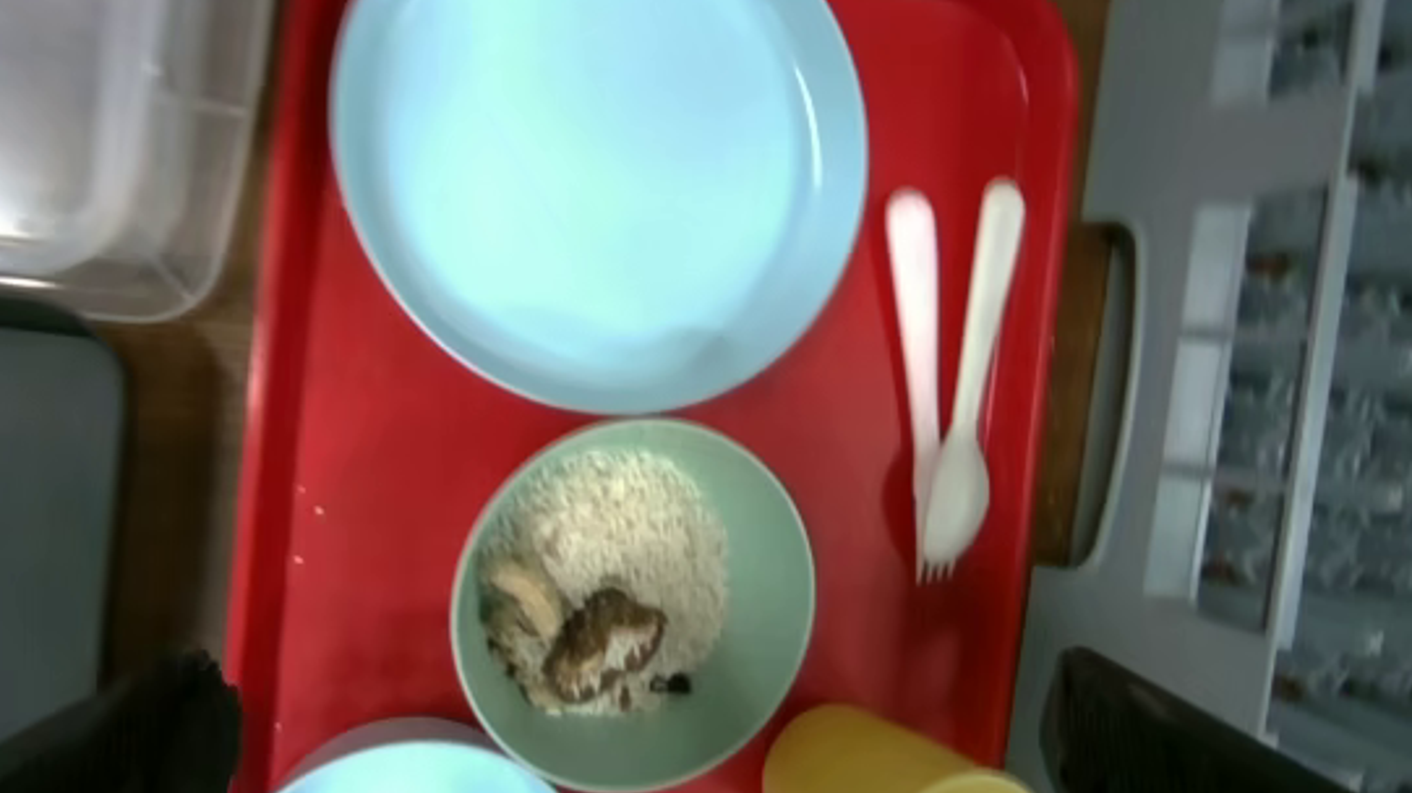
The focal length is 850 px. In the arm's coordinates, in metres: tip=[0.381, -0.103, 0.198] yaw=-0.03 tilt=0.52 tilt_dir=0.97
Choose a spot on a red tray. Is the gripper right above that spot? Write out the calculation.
Red tray: pixel (387, 439)
Going straight down, the gripper lands at: (464, 473)
Offset right in the image ≈ -0.025 m
Offset up in the image ≈ 0.012 m
Image right, in the arm's axes = (cos(yaw), sin(yaw)) = (cos(-0.03), sin(-0.03)) = (1.000, -0.030)
Image up, in the arm's axes = (-sin(yaw), cos(yaw)) = (0.030, 1.000)
Move = offset right * image right + offset up * image up = -0.025 * (1.000, -0.030) + 0.012 * (0.030, 1.000) = (-0.025, 0.013) m
Target = tip + move = (0.381, -0.103) + (-0.025, 0.013) = (0.356, -0.090) m
Distance to move = sqrt((-0.025)^2 + 0.013^2) = 0.028 m
Lined up (within 0.02 m)? 0.028 >= 0.02, so no
